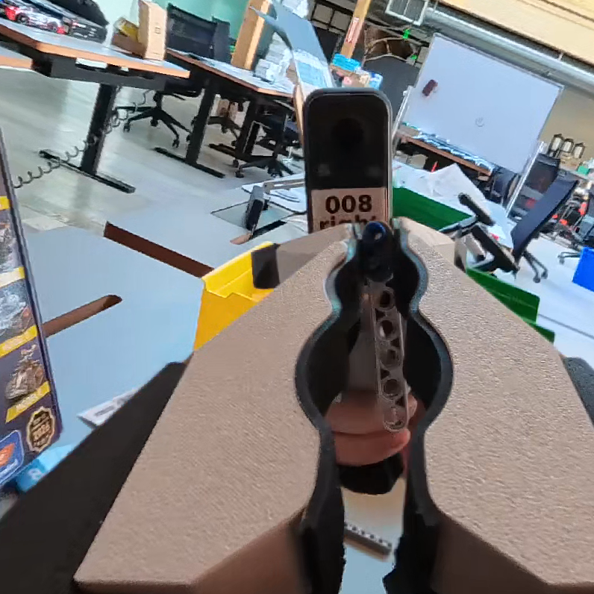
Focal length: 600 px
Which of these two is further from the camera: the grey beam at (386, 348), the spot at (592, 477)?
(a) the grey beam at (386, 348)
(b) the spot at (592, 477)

(a) the grey beam at (386, 348)

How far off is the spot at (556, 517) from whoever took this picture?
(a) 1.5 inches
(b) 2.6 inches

(b) 2.6 inches

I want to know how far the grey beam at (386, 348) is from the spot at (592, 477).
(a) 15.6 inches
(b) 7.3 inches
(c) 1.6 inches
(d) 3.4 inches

(d) 3.4 inches

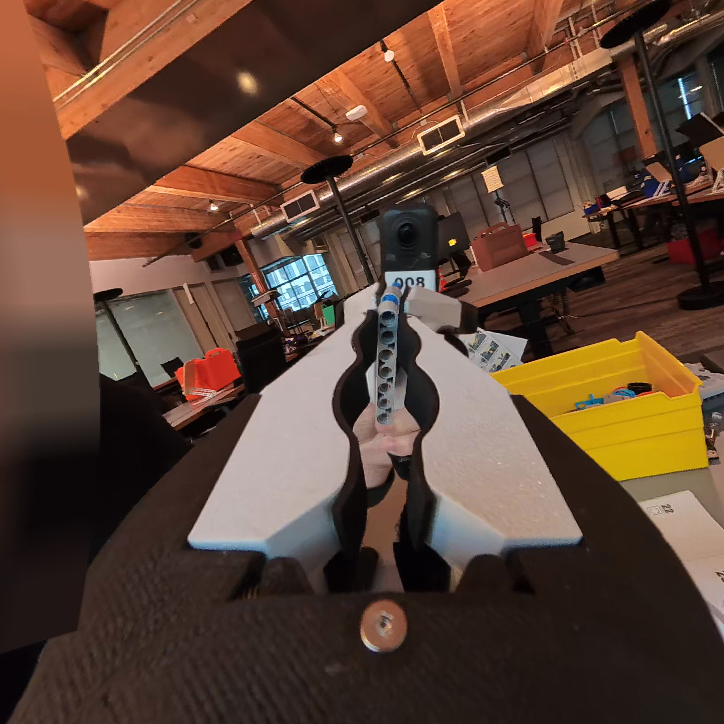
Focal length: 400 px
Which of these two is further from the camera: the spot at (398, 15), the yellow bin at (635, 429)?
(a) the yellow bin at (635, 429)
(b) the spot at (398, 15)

(b) the spot at (398, 15)

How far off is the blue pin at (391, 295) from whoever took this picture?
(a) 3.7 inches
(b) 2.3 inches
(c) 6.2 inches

(c) 6.2 inches

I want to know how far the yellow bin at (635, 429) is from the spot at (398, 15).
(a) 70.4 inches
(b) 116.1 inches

(b) 116.1 inches

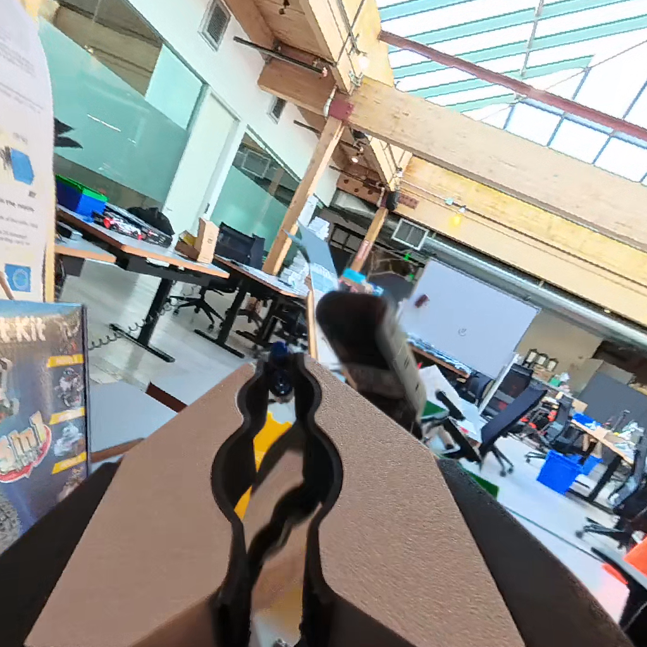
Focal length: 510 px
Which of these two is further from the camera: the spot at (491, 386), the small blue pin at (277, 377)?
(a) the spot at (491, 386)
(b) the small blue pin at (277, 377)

(a) the spot at (491, 386)

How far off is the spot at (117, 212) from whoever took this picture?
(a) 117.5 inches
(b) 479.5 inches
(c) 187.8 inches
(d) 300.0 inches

(a) 117.5 inches

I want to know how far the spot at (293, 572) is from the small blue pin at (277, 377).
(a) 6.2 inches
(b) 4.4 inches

(a) 6.2 inches

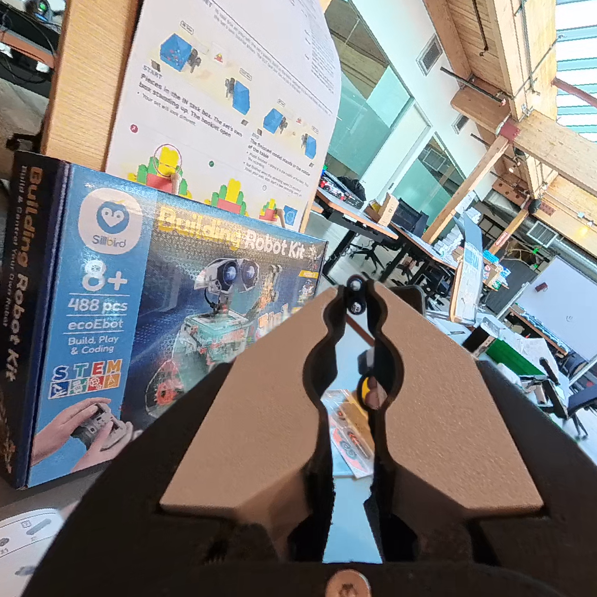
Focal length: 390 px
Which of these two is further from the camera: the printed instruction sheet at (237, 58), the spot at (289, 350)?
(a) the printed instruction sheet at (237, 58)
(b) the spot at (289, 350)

(a) the printed instruction sheet at (237, 58)

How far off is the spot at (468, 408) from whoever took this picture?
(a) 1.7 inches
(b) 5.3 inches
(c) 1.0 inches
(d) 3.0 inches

(d) 3.0 inches

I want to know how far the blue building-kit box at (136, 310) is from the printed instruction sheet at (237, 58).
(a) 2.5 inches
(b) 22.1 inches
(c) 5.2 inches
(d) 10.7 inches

(d) 10.7 inches

